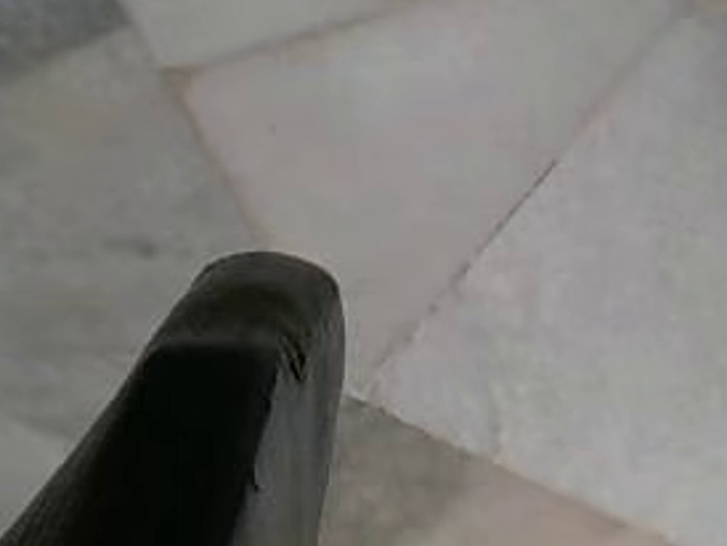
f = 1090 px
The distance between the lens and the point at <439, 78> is 65.0 centimeters.
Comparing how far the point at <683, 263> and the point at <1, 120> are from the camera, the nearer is the point at <683, 263>.
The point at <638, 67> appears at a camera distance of 61.2 centimeters.
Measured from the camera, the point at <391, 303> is 70.7 centimeters away.
